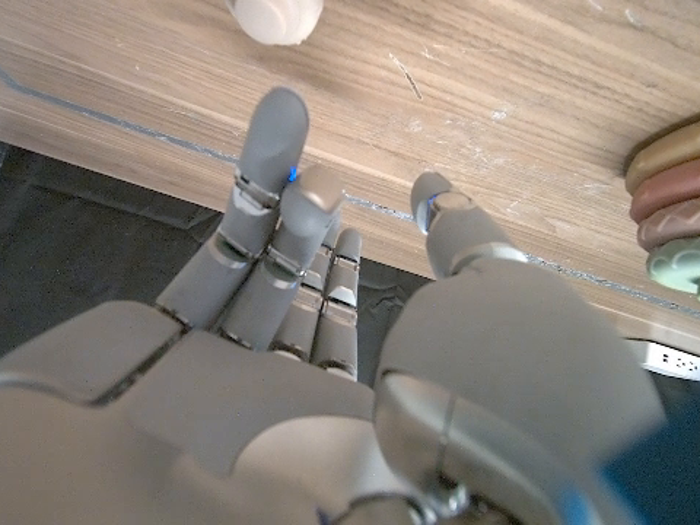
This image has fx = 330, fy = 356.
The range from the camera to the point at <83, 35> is 22.3 cm.
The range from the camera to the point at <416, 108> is 22.4 cm.
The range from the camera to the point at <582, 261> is 40.7 cm.
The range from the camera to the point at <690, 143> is 19.1 cm.
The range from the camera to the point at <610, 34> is 15.7 cm.
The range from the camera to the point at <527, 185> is 28.3 cm.
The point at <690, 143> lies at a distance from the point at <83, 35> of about 38.3 cm.
